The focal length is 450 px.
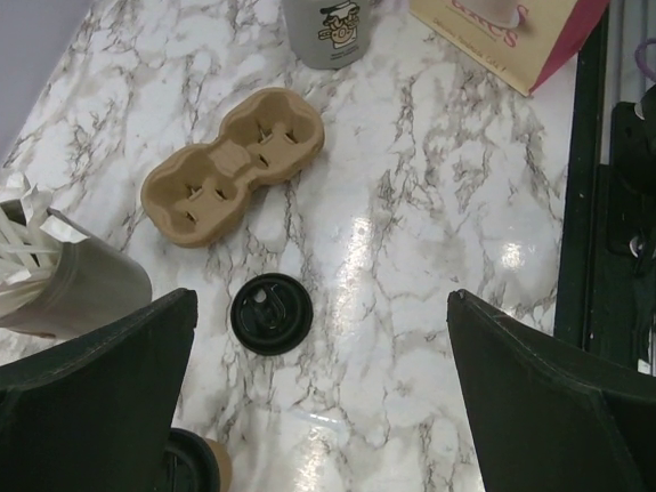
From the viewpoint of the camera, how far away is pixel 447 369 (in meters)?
0.457

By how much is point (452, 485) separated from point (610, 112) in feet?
1.558

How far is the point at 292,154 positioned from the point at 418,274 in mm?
191

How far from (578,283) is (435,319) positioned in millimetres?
163

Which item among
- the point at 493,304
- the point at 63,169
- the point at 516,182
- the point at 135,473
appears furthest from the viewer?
the point at 63,169

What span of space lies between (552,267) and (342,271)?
231 millimetres

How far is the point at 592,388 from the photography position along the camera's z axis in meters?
0.069

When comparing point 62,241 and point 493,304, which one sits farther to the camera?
point 493,304

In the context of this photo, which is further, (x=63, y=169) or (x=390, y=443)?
(x=63, y=169)

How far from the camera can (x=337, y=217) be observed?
52.6cm

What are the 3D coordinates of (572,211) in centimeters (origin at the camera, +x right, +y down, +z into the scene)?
(28.1, -3.9, 50.4)

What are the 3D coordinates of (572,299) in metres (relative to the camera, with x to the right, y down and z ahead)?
(0.263, 0.058, 0.471)

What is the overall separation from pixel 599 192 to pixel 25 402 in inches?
22.65

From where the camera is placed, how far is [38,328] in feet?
1.299

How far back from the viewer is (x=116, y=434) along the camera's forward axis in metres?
0.098

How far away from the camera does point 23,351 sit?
50.6cm

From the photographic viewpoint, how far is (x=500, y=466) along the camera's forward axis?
10.2 cm

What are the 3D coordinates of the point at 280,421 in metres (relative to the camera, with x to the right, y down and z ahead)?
(-0.049, 0.179, 0.455)

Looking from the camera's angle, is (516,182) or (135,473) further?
(516,182)

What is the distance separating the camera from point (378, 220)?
20.49 inches

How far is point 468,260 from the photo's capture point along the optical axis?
0.494 meters

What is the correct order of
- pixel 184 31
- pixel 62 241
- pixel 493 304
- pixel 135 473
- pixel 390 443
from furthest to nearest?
pixel 184 31, pixel 493 304, pixel 390 443, pixel 62 241, pixel 135 473

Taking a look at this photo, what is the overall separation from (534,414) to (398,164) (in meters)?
0.479
